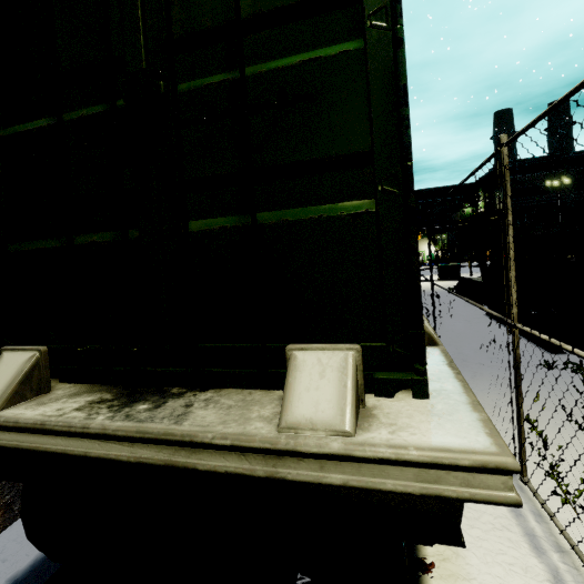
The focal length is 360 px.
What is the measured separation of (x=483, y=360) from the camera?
7.27 metres

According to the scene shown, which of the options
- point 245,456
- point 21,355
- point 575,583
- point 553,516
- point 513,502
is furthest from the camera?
point 553,516

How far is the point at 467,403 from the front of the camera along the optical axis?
4.82ft

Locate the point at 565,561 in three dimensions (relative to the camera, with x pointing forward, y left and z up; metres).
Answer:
(2.56, -1.82, -1.79)

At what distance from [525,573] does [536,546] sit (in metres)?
0.33

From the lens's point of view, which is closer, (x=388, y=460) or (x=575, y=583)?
(x=388, y=460)

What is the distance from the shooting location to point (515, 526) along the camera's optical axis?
2.83 meters

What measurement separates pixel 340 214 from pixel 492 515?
2781 millimetres

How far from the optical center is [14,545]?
2856mm

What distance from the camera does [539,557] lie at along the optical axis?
2.56 meters

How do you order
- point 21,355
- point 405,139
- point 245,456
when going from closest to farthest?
point 245,456
point 405,139
point 21,355

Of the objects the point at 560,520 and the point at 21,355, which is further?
the point at 560,520

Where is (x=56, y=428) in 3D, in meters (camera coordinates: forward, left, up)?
(1.51, 1.01, -0.58)

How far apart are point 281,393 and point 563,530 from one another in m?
2.53

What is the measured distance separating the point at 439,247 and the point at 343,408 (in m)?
74.5

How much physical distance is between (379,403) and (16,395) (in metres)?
1.78

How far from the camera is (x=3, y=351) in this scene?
6.44 feet

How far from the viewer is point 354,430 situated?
127cm

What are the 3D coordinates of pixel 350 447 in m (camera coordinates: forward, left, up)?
(1.20, -0.19, -0.51)

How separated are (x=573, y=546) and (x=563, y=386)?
12.5 feet

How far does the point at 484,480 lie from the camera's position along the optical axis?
1113mm

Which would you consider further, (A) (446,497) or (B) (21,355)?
(B) (21,355)

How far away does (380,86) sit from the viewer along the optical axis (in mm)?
1495
